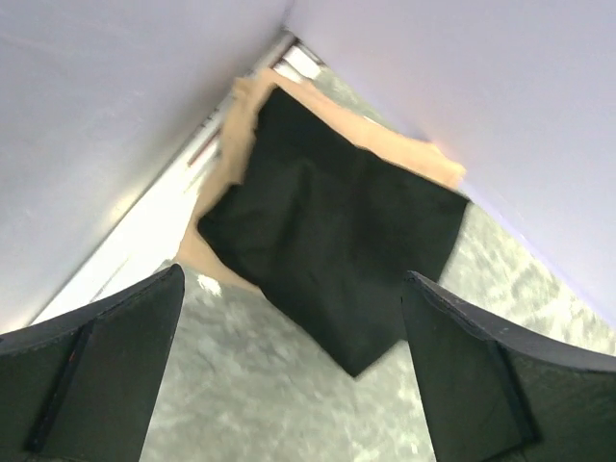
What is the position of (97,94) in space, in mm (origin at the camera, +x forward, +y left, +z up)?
(195, 109, 72)

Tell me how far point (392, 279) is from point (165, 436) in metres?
0.244

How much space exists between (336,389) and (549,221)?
0.967 feet

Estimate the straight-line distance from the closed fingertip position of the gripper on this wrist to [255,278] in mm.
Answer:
148

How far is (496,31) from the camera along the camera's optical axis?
0.279m

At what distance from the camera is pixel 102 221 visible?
12.52 inches

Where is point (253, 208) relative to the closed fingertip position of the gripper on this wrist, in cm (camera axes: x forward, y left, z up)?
(13.2, 3.4, 3.6)

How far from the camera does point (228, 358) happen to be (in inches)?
13.60

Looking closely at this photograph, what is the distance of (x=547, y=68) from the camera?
10.95 inches

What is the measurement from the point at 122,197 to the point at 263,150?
133 millimetres

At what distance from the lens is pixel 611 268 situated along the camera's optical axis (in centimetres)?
41.3

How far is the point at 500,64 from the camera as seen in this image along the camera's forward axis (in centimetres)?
29.8

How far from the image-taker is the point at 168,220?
1.176ft

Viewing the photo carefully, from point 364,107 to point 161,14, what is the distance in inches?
10.40

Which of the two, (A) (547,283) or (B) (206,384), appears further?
(A) (547,283)

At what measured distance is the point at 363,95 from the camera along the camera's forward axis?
422 millimetres

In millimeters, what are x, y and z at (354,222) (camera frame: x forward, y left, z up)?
(330, -42, 9)

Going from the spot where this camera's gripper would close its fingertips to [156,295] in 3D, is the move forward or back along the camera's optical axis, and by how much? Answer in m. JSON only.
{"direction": "back", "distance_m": 0.027}

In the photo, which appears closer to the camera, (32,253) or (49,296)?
(32,253)

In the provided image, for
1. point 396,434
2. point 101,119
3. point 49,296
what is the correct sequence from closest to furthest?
point 101,119 → point 49,296 → point 396,434

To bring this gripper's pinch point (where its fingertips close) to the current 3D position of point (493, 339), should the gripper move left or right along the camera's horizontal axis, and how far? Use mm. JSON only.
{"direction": "right", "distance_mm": 47}

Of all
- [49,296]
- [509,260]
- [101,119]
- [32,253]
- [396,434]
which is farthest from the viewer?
[509,260]

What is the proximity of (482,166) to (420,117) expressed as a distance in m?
0.086

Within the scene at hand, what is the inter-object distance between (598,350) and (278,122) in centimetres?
50.9

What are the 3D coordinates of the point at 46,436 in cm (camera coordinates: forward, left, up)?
(7.3, 5.1, -4.0)

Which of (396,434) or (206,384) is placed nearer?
(206,384)

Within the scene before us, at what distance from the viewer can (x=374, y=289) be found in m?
0.344
